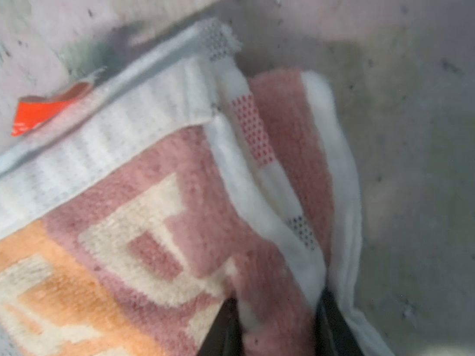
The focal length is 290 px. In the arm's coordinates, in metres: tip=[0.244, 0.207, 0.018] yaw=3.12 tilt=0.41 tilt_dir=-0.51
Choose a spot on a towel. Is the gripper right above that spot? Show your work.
Towel: at (178, 197)
Spot straight below the gripper: (272, 304)
Error right in the picture ≈ -0.023 m
Error up in the picture ≈ 0.039 m
Picture right, in the arm's axes = (cos(yaw), sin(yaw)) = (cos(3.12), sin(3.12)) = (-1.000, 0.022)
Picture up, in the arm's axes = (-sin(yaw), cos(yaw)) = (-0.022, -1.000)
Move = error right × picture right + error up × picture up = -0.023 × (-1.000, 0.022) + 0.039 × (-0.022, -1.000) = (0.022, -0.040) m
Goal = tip + move = (0.244, 0.207) + (0.022, -0.040) = (0.266, 0.167) m
Distance to move = √(0.022² + (-0.040)²) = 0.046 m
Lined up (within 0.02 m)? 0.046 ≥ 0.02, so no
